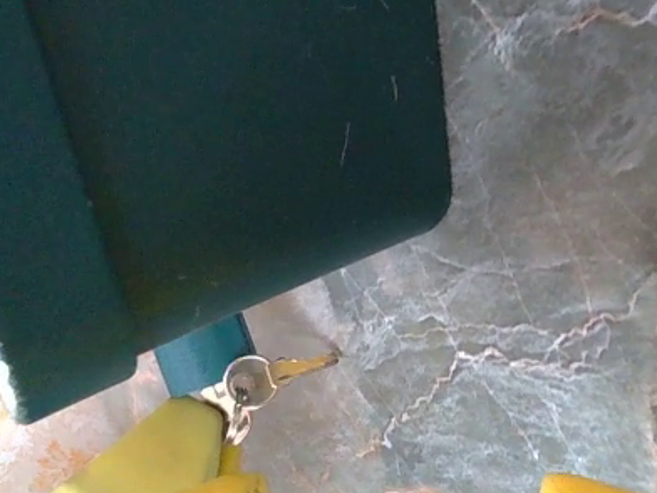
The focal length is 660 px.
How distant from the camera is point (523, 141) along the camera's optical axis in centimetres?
9.8

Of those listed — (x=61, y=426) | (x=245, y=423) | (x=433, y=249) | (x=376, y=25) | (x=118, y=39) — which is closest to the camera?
(x=118, y=39)

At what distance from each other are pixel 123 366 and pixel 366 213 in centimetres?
4.2

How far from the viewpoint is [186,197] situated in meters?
0.09

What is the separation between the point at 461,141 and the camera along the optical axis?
0.11 meters

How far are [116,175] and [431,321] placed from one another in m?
0.07

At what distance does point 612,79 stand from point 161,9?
0.06 m

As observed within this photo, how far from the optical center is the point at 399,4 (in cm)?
10.0

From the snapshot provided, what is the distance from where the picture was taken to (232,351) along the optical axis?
0.17 m

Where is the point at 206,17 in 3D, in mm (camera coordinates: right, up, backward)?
(-15, 28, -84)

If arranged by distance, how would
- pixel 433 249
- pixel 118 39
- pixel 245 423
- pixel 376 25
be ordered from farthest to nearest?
pixel 245 423 > pixel 433 249 > pixel 376 25 > pixel 118 39

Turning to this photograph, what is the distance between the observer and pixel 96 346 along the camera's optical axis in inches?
3.37

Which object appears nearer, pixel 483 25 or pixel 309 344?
pixel 483 25

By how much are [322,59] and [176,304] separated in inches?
1.57

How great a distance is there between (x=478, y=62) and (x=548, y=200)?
0.95 inches

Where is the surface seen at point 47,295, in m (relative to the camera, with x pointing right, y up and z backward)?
(-0.033, -0.006, -0.081)

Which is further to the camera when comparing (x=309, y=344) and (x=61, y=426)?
(x=61, y=426)

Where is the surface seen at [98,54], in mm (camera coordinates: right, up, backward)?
(-26, 22, -78)

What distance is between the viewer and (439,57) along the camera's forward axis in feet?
0.35

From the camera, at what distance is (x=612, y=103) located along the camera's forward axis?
3.29 inches

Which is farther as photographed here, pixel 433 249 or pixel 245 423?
pixel 245 423

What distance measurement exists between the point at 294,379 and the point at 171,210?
0.12 meters

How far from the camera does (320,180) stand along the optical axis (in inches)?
3.90
